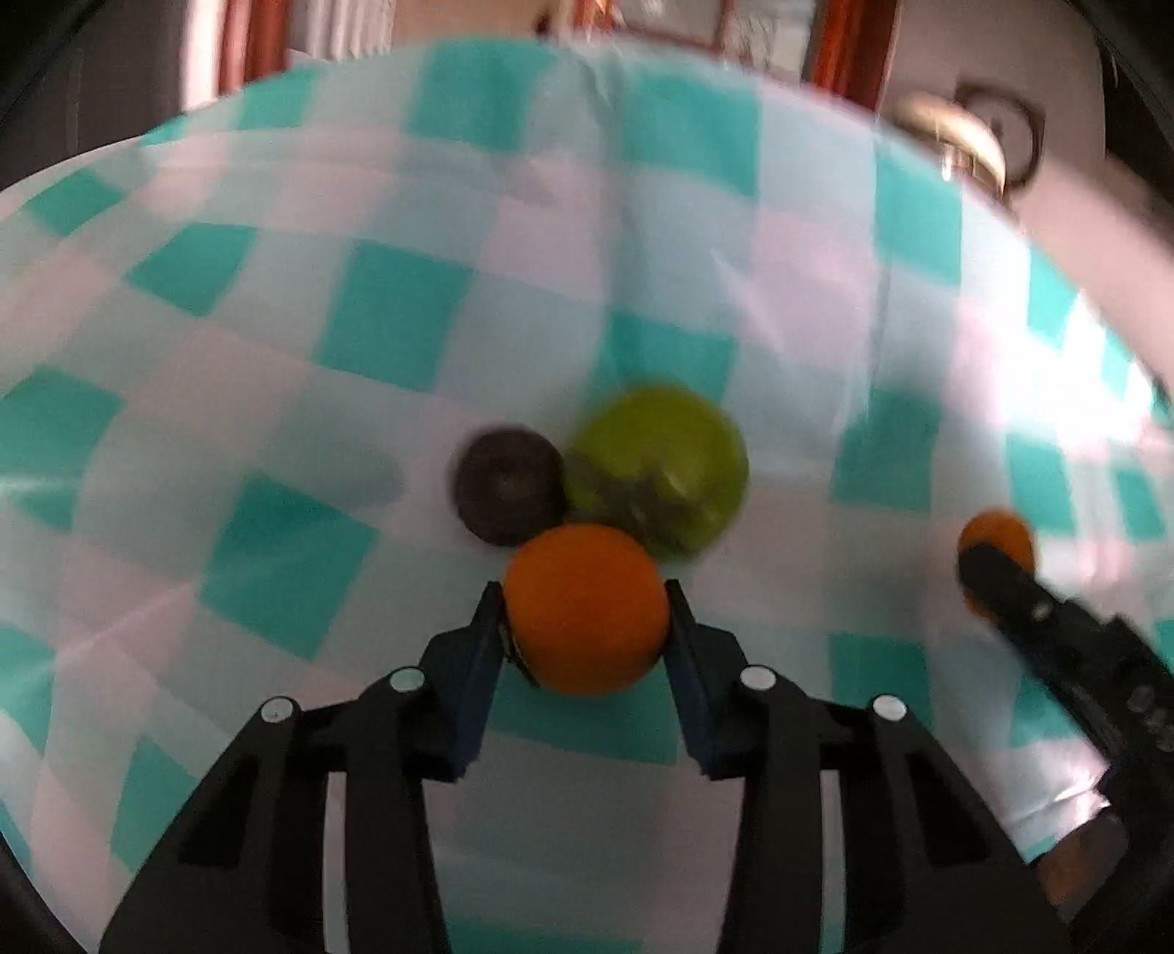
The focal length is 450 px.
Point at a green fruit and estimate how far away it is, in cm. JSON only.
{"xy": [658, 465], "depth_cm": 11.4}
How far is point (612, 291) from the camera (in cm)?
16.4
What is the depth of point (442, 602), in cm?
13.4
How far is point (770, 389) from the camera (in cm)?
16.2
